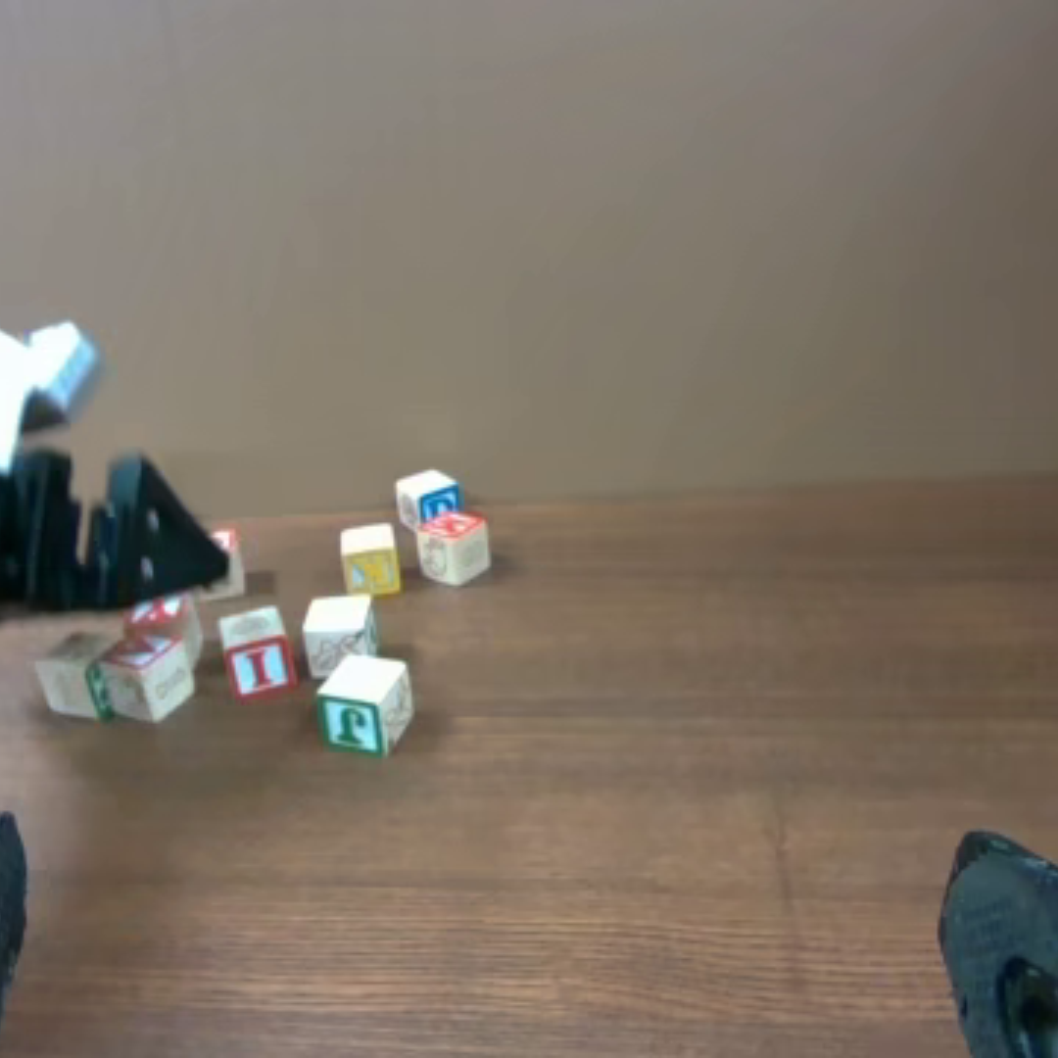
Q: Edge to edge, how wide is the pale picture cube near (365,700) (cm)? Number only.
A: 4.0
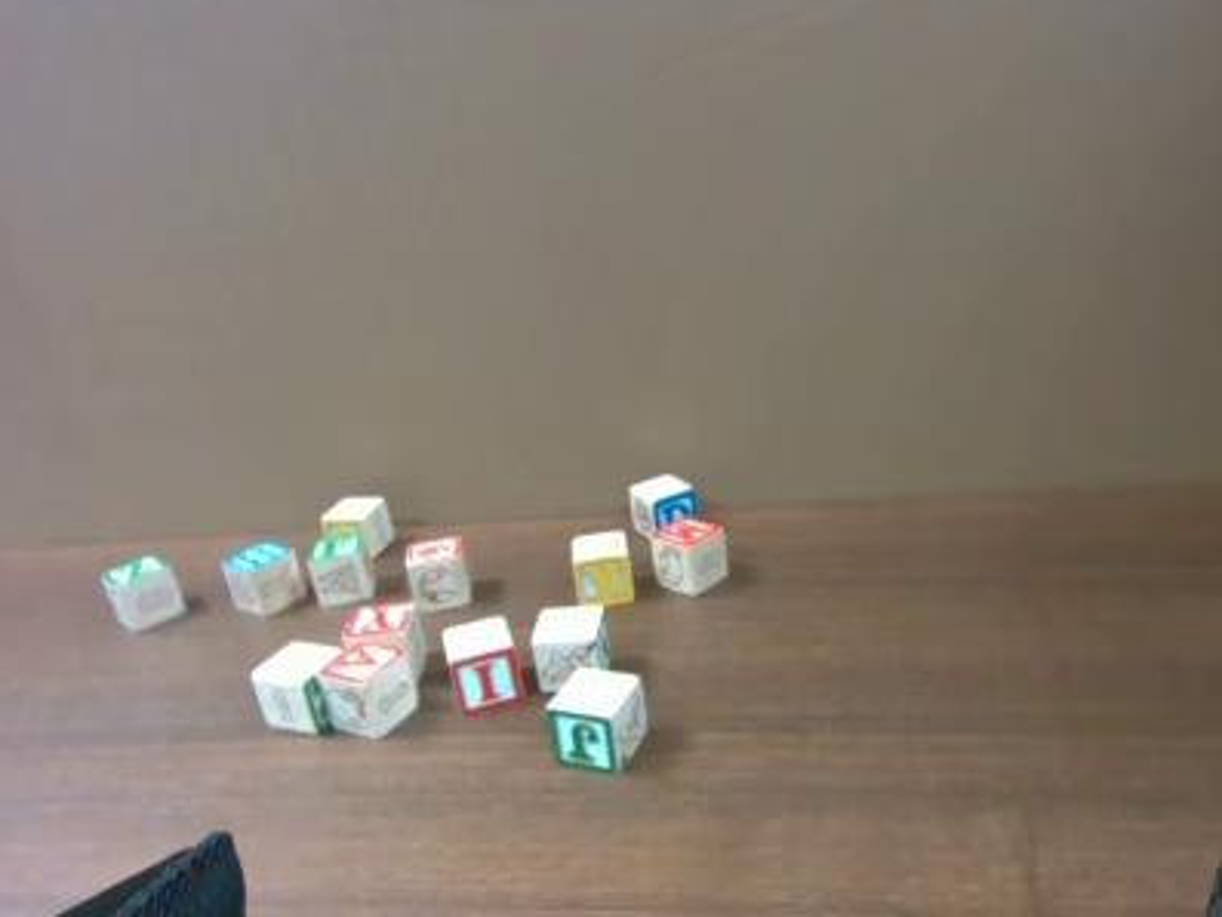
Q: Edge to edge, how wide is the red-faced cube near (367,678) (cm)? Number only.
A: 3.7
